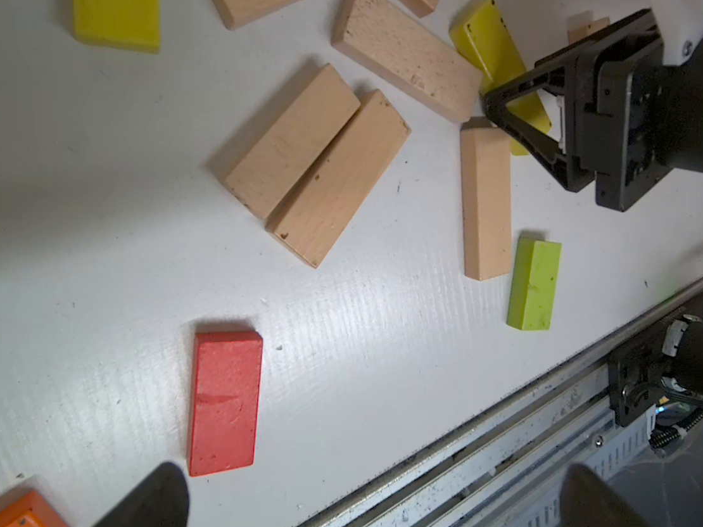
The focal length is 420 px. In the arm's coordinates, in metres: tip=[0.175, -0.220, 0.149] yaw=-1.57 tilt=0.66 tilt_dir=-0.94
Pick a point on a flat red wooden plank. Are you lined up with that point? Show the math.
Flat red wooden plank: at (225, 401)
Spot straight below the gripper: (238, 339)
Error right in the image ≈ -0.006 m
Error up in the image ≈ -0.027 m
Image right, in the arm's axes = (cos(yaw), sin(yaw)) = (cos(-1.57), sin(-1.57)) = (0.001, -1.000)
Image up, in the arm's axes = (-sin(yaw), cos(yaw)) = (1.000, 0.001)
Move = error right × image right + error up × image up = -0.006 × (0.001, -1.000) + (-0.027) × (1.000, 0.001) = (-0.027, 0.006) m
New position = tip + move = (0.175, -0.220) + (-0.027, 0.006) = (0.148, -0.214) m
Length of the move = √((-0.027)² + 0.006²) = 0.028 m
Lined up (within 0.02 m)? 0.028 ≥ 0.02, so no
